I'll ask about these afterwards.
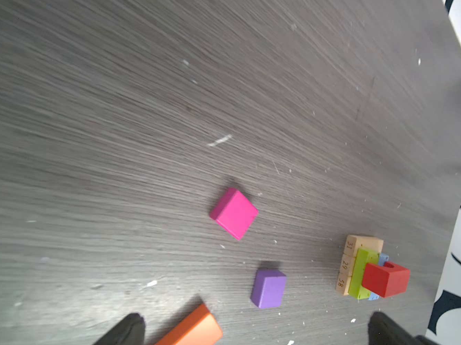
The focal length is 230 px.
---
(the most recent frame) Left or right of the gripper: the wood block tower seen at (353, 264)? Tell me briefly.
Right.
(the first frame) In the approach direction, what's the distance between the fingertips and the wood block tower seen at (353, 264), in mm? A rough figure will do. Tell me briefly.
Around 172 millimetres forward.
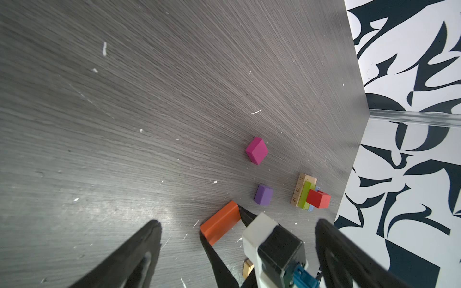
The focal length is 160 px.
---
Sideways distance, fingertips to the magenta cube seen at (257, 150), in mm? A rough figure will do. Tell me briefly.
Just about 35 millimetres right.
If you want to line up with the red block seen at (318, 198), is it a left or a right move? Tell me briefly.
Right for the red block seen at (318, 198).
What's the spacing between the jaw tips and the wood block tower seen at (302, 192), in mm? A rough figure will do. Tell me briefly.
About 335 millimetres from the wood block tower seen at (302, 192).
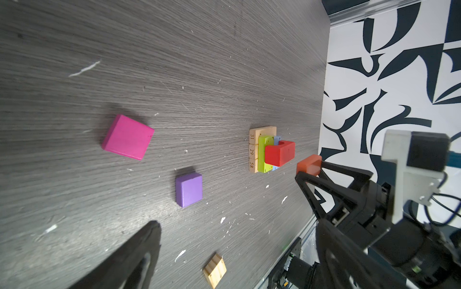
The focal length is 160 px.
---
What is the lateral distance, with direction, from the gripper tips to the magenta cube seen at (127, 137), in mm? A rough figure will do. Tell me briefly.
Something like 92 millimetres left.
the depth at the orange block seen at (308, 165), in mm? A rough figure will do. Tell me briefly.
That's 231 millimetres.
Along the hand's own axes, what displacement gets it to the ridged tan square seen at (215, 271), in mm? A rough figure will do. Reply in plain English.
30 millimetres left, 186 millimetres down and 70 millimetres forward from the fingertips.
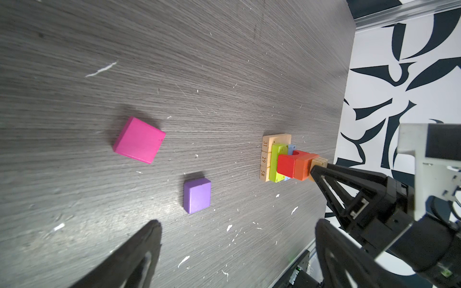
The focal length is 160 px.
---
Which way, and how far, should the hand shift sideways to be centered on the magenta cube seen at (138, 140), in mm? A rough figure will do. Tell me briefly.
Roughly 80 millimetres left for the magenta cube seen at (138, 140).
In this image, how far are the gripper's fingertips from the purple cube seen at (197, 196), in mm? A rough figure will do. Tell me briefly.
The gap is 99 millimetres.
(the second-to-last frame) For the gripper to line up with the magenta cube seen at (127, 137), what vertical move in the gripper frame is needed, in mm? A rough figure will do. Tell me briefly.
Around 26 millimetres up, I think.
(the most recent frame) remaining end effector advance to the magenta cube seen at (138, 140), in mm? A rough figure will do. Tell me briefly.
I'd say 59 millimetres.
